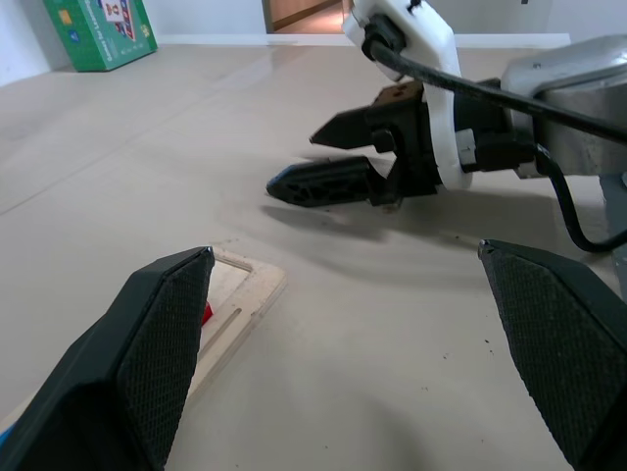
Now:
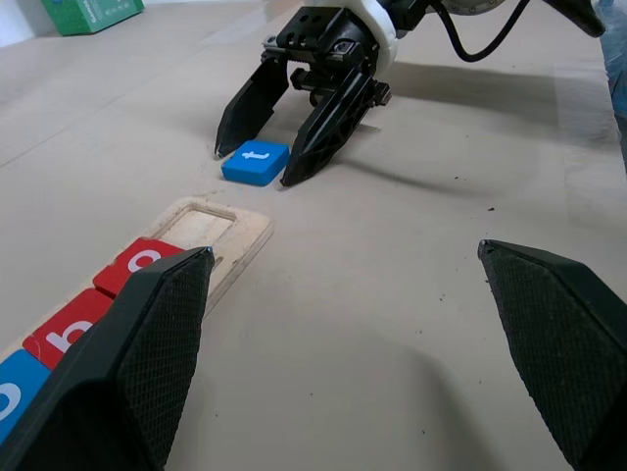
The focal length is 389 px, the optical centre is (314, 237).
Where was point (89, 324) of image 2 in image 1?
hidden
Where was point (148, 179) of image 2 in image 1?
[165, 224]
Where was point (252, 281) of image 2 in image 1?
[268, 333]
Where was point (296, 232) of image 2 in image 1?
[309, 285]
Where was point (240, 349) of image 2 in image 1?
[259, 401]
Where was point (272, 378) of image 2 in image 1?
[290, 431]
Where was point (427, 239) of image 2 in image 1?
[431, 299]
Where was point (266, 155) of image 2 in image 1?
moved
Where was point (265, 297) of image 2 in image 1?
[281, 350]
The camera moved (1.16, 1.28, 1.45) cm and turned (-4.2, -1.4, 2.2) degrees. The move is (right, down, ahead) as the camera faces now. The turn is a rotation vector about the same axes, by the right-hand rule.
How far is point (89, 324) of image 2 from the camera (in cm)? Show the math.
Same point in image 1: hidden, so can't triangulate
Estimated depth ≈ 14.2 cm
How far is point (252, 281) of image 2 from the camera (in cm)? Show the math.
Same point in image 1: (268, 333)
Lens distortion: small
With the camera's turn undone = (268, 333) rotated by (4.2, 1.4, -2.2) degrees = (281, 305)
Shift in x = 281 - 252 = 29 px
Pixels from centre = 281 - 314 = -33 px
Depth = (focal length × move right - pixels from centre × move ahead) / shift = (389 × 1.16 - (-33) × 1.45) / 29 = (451.24 - (-47.85)) / 29 = 499.09 / 29 = 17.2 cm
